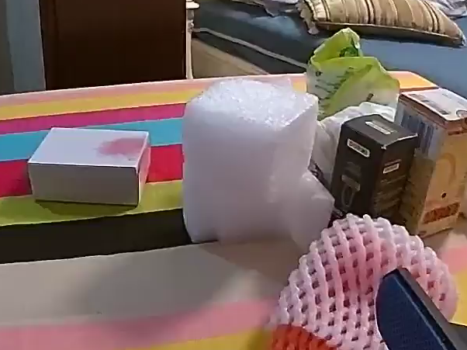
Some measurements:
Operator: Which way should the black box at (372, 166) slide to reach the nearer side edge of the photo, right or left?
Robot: right
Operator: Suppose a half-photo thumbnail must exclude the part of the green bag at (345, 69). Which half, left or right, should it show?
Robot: left
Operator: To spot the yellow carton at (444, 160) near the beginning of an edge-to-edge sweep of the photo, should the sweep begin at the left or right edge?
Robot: right
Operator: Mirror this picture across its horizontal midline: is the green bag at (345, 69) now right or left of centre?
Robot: right
